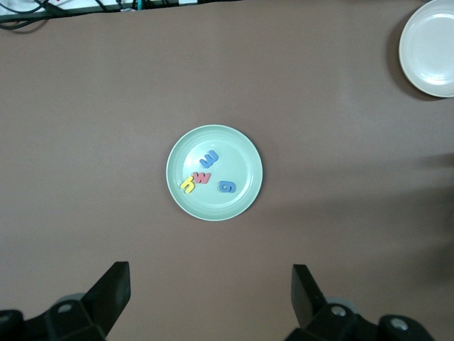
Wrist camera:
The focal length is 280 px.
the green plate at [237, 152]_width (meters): 0.200
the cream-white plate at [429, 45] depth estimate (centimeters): 57.5
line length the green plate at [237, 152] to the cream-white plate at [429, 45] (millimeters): 463
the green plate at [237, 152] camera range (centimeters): 58.5
